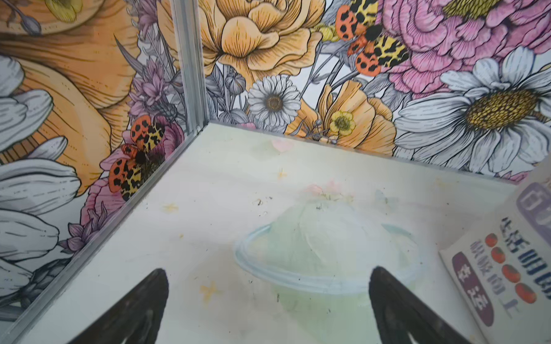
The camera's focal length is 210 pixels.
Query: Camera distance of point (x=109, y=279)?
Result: about 23.9cm
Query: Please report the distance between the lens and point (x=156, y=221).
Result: about 29.9cm
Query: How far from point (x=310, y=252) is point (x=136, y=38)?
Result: about 40.5cm
